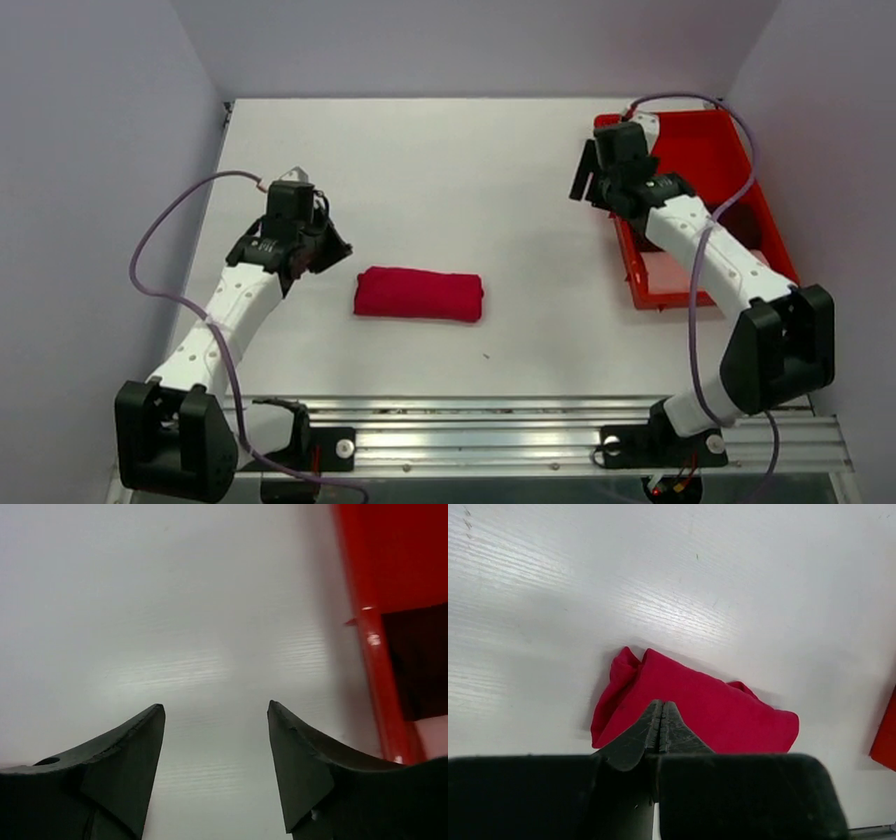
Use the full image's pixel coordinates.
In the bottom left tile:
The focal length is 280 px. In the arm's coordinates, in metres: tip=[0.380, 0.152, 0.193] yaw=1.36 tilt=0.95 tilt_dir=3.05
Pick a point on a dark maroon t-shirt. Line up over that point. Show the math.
Dark maroon t-shirt: at (423, 661)
Going straight down, the gripper lands at: (246, 700)
Offset right in the picture: about 0.163 m
Offset up in the picture: about 0.034 m
Picture right, in the arm's axes = (cos(yaw), sin(yaw)) = (cos(1.36), sin(1.36)) = (0.209, 0.978)
Picture up, in the arm's axes = (-sin(yaw), cos(yaw)) = (-0.978, 0.209)
Move = offset right * picture right + offset up * picture up = 0.163 * (0.209, 0.978) + 0.034 * (-0.978, 0.209) = (0.001, 0.167) m
New position = tip + move = (0.380, 0.152) + (0.001, 0.167) = (0.381, 0.319) m
Length of the move = sqrt(0.001^2 + 0.167^2) = 0.167 m
Lined up before moving (within 0.02 m)? 0.167 >= 0.02, so no
